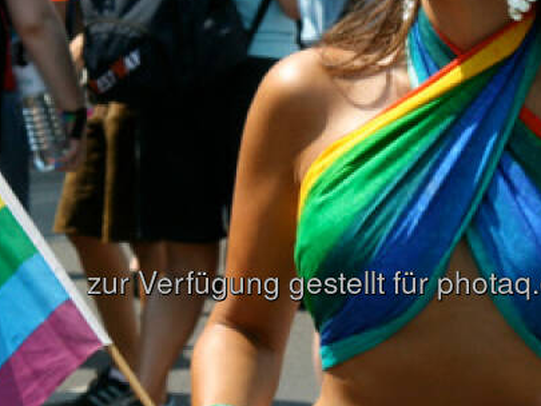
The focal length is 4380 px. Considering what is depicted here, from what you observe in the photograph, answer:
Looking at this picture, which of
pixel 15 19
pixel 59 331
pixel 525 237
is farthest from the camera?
pixel 15 19

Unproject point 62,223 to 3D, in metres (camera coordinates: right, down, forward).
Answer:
(-0.62, 0.06, 13.10)

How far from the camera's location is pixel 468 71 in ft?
18.0

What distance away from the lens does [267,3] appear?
40.8 ft

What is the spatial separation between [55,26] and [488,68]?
6.60 metres

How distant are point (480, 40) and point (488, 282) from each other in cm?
42

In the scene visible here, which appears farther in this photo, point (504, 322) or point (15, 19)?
point (15, 19)

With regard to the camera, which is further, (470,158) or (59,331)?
(59,331)

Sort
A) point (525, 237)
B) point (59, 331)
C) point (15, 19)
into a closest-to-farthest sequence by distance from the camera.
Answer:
point (525, 237) < point (59, 331) < point (15, 19)

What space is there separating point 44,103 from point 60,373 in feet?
18.9

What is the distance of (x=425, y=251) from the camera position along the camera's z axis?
5260 millimetres

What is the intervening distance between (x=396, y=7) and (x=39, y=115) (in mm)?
6482

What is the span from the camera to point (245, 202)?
5.67 meters

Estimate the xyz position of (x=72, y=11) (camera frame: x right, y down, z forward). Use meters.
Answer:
(-0.79, -0.77, 17.61)

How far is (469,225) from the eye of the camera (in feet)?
17.4

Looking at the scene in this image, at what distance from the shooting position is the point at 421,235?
5.28 m

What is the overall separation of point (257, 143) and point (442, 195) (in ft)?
1.31

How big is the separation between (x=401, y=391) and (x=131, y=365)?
24.4 ft

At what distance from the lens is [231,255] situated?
5.71 metres

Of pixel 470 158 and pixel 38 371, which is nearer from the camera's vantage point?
pixel 470 158

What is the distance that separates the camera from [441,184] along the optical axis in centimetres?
532

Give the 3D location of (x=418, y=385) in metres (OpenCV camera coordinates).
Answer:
(0.18, 0.22, 5.32)

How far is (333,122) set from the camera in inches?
218
